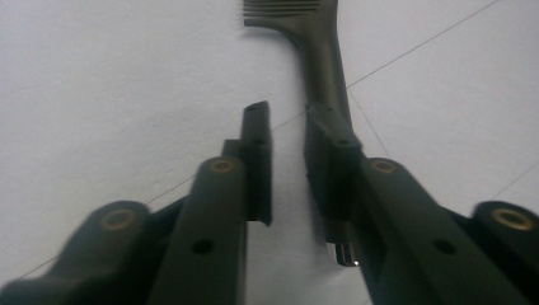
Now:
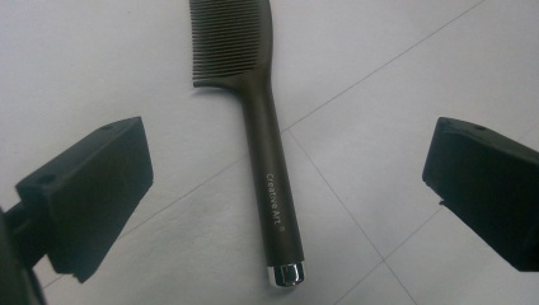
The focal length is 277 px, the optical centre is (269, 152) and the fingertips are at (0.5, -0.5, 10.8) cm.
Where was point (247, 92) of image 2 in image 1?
[309, 38]
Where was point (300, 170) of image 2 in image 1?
[359, 137]
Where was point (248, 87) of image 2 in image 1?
[311, 32]
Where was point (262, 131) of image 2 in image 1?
[327, 87]
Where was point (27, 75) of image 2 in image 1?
out of view
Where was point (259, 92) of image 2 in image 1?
[325, 39]
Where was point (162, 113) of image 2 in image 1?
[203, 55]
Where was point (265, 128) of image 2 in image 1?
[330, 84]
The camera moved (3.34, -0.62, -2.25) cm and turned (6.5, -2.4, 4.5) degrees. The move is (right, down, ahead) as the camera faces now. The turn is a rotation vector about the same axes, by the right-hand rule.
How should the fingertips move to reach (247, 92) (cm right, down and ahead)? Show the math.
In image 1: (309, 38)
Lens distortion: small
With the camera's turn undone = (309, 38) rotated by (-6.5, 2.4, -4.5) degrees = (312, 70)
Parallax in x = 312 − 247 = 65 px
Pixels from centre = 312 − 269 = 43 px
Depth = (focal length × move right − pixels from centre × move ahead) ÷ parallax = (277 × 3.34 − 43 × (-2.25)) ÷ 65 = (925.18 − (-96.75)) ÷ 65 = 1021.93 ÷ 65 = 15.7 cm
Right of the camera = (x − centre x) × depth ÷ focal length = (247 − 269) × 15.7 ÷ 277 = -1.2 cm
Down from the camera = (y − centre y) × depth ÷ focal length = (92 − 152) × 15.7 ÷ 277 = -3.4 cm
Offset = (right, down, depth) − fingertips = (-1.2, -3.4, 15.7) − (0.5, -0.5, 10.8) = (-1.7, -2.9, 4.9) cm
Between the fingers? no
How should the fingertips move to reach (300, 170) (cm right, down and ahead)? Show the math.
In image 1: (359, 137)
Lens distortion: small
With the camera's turn undone = (359, 137) rotated by (-6.5, 2.4, -4.5) degrees = (372, 161)
Parallax in x = 372 − 300 = 72 px
Pixels from centre = 372 − 269 = 103 px
Depth = (focal length × move right − pixels from centre × move ahead) ÷ parallax = (277 × 3.34 − 103 × (-2.25)) ÷ 72 = (925.18 − (-231.75)) ÷ 72 = 1156.93 ÷ 72 = 16.1 cm
Right of the camera = (x − centre x) × depth ÷ focal length = (300 − 269) × 16.1 ÷ 277 = 1.8 cm
Down from the camera = (y − centre y) × depth ÷ focal length = (170 − 152) × 16.1 ÷ 277 = 1.0 cm
Offset = (right, down, depth) − fingertips = (1.8, 1.0, 16.1) − (0.5, -0.5, 10.8) = (1.3, 1.5, 5.3) cm
Between the fingers? no
